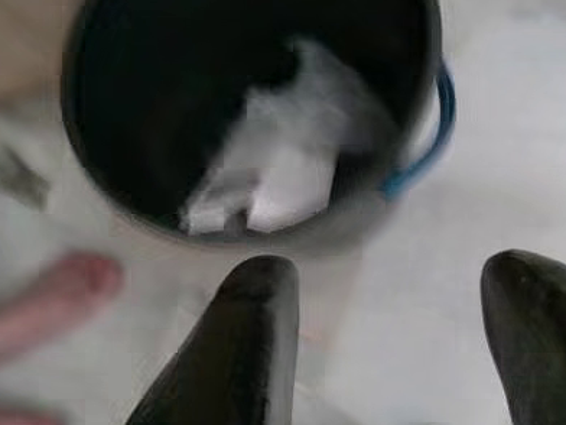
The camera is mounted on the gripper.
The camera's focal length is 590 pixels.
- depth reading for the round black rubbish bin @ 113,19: 479 mm
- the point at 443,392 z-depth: 594 mm
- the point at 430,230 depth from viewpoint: 630 mm
